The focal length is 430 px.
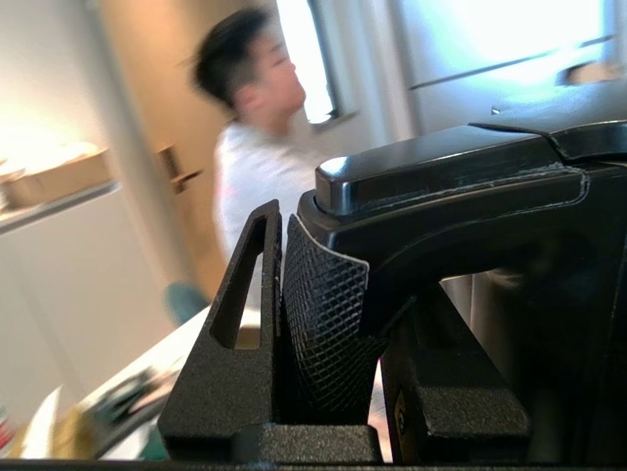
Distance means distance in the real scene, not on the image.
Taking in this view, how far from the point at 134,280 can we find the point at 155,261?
158mm

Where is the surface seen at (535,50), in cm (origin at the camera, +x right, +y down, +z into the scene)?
(78.1, -64.9, 155.2)

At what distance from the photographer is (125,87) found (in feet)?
6.785

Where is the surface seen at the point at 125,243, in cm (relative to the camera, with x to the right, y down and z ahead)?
(-92.5, 4.1, 205.6)

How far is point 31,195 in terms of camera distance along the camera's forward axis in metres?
1.701

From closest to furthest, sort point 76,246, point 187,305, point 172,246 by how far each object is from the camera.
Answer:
point 187,305
point 76,246
point 172,246

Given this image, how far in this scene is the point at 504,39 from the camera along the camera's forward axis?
1.589 m

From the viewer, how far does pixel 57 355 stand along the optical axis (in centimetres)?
176.9

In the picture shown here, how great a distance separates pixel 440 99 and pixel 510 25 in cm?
34.6

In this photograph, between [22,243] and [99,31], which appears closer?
[22,243]

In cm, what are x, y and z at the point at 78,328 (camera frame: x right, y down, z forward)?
(-105.7, 41.6, 184.8)

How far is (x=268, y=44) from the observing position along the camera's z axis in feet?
2.947

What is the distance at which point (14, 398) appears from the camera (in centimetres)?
162.2

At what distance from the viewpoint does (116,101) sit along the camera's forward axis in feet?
6.815

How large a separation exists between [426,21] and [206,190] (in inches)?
55.65

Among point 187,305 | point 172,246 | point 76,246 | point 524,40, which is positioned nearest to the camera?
point 187,305

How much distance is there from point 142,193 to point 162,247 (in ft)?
1.039

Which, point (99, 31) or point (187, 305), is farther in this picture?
point (99, 31)

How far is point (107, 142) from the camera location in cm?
205.7

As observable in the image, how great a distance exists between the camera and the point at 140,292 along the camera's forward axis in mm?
2111

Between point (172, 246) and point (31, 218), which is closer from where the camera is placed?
point (31, 218)

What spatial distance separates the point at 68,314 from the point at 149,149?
3.072 feet

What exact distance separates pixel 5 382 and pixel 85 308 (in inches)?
16.35
